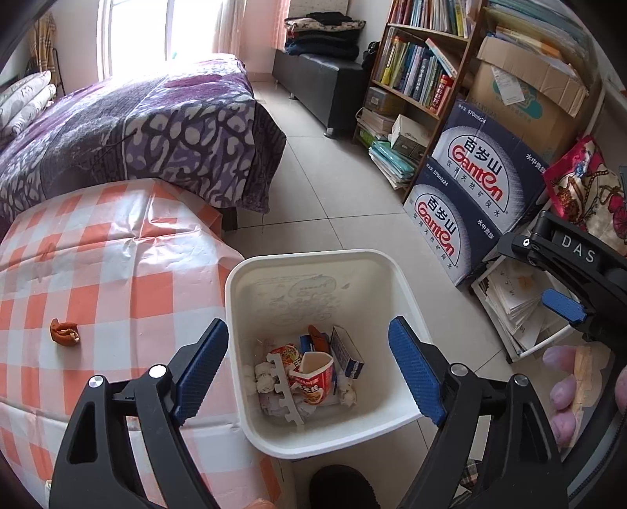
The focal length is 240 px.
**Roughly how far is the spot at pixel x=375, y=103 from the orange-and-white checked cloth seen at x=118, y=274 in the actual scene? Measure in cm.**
The 3D distance between the spot at pixel x=375, y=103 and the orange-and-white checked cloth seen at x=118, y=274 comes to 108.4 cm.

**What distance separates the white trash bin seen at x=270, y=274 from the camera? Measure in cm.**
The range from the camera to the white trash bin seen at x=270, y=274 is 30.2 cm.

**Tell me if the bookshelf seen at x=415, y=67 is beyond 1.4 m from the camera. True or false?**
False.

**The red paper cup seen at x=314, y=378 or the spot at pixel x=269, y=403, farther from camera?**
When the red paper cup seen at x=314, y=378 and the spot at pixel x=269, y=403 are compared by camera distance, the farther is the spot at pixel x=269, y=403.

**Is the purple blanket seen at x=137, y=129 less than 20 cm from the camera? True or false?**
False.

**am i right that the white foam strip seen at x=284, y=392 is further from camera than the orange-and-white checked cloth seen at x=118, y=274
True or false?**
True.

